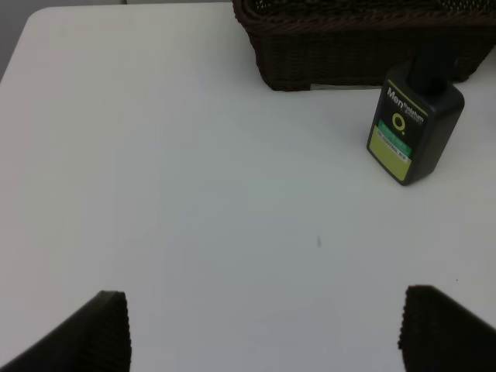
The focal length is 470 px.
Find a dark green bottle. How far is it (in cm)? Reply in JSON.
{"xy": [414, 128], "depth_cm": 38.2}
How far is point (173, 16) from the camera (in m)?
0.61
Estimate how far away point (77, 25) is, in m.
0.60
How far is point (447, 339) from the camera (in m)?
0.10
